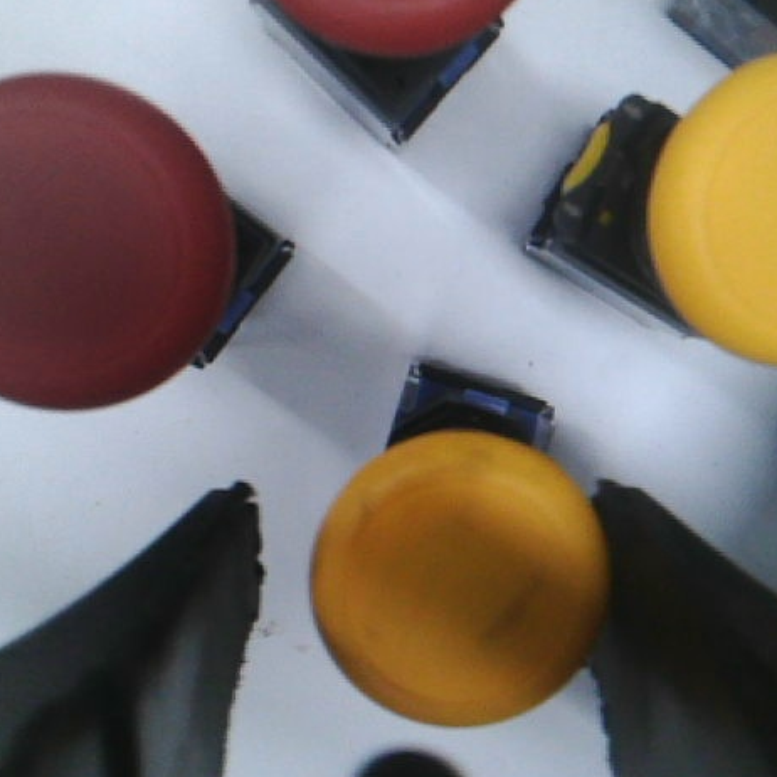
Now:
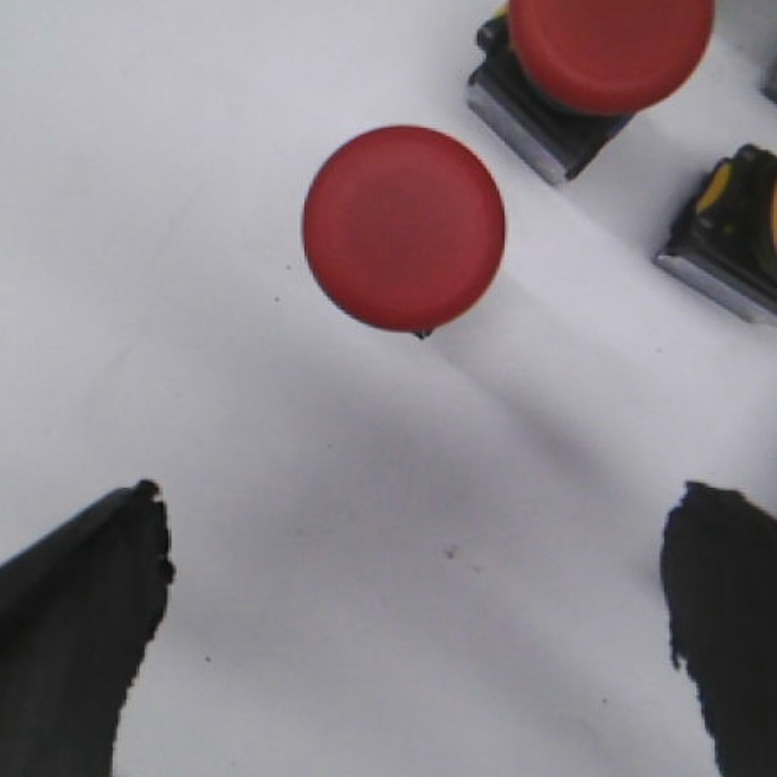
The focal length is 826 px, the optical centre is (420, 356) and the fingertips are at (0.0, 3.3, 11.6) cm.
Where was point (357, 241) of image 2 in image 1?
out of view
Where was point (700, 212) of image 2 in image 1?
[567, 194]
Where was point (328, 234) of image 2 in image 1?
out of view
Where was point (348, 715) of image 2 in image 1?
out of view
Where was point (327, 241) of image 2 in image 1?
out of view
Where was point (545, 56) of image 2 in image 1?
out of view
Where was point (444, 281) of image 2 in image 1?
[130, 330]
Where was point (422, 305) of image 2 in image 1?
[97, 367]
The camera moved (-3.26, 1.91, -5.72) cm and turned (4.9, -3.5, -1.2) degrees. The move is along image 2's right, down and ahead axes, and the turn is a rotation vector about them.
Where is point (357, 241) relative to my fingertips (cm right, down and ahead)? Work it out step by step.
Same point in image 1: out of view, so can't triangulate
Depth by eye ~ 15.4 cm
Right of the camera = (x - centre x) * depth / focal length = (357 - 420) * 15.4 / 826 = -1.2 cm
Down from the camera = (y - centre y) * depth / focal length = (241 - 356) * 15.4 / 826 = -2.1 cm
Offset = (right, down, depth) - fingertips = (-1.2, -2.1, 15.4) - (0.0, 3.3, 11.6) = (-1.2, -5.4, 3.8) cm
Between the fingers? no
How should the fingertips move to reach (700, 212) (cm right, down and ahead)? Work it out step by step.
Same point in image 1: (567, 194)
Lens distortion: small
With the camera's turn undone = (567, 194) rotated by (-4.9, 3.5, 1.2) degrees = (620, 268)
Parallax in x = 620 - 700 = -80 px
Pixels from centre = 620 - 420 = 200 px
Depth = (focal length * move right - pixels from centre * move ahead) / parallax = (826 * (-3.26) - 200 * (-5.72)) / (-80) = (-2692.76 - (-1144)) / (-80) = -1548.76 / (-80) = 19.4 cm
Right of the camera = (x - centre x) * depth / focal length = (700 - 420) * 19.4 / 826 = 6.6 cm
Down from the camera = (y - centre y) * depth / focal length = (212 - 356) * 19.4 / 826 = -3.4 cm
Offset = (right, down, depth) - fingertips = (6.6, -3.4, 19.4) - (0.0, 3.3, 11.6) = (6.6, -6.7, 7.8) cm
Between the fingers? no
